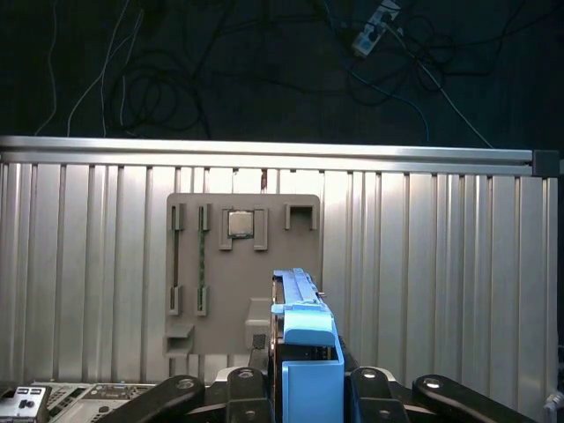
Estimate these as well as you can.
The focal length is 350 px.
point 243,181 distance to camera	0.49 m.
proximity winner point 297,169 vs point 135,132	Point 297,169.
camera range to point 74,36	1.34 m.
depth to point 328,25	1.33 m.
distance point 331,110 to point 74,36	1.04 m.
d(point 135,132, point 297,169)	1.05 m.
